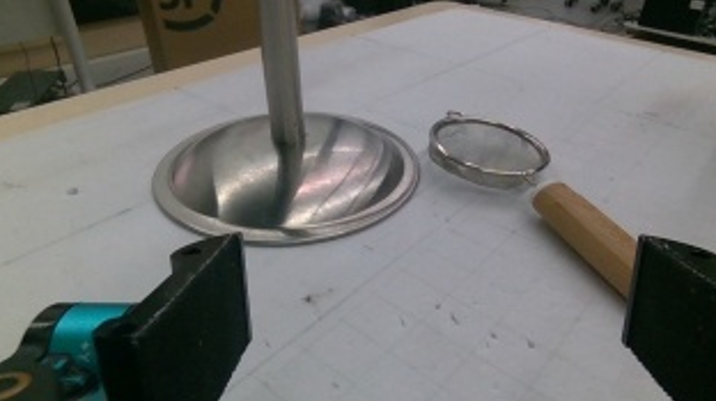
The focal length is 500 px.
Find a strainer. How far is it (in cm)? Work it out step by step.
Location: (480, 150)
Edges: (430, 131), (538, 171)
Size in the image = sqrt((538 - 430)^2 + (171 - 131)^2) = 115 px
True size: about 6.8 cm
Distance from the camera = focal length * true size / size in the image = 500 * 6.8 / 115 = 29.6 cm
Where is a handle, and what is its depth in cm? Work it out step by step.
Location: (586, 227)
Edges: (577, 250), (609, 218)
Size in the image = sqrt((609 - 577)^2 + (250 - 218)^2) = 45 px
True size: about 2.1 cm
Distance from the camera = focal length * true size / size in the image = 500 * 2.1 / 45 = 23.3 cm
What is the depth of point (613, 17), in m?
3.040
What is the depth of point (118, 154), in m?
0.300
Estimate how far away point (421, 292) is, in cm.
21.3
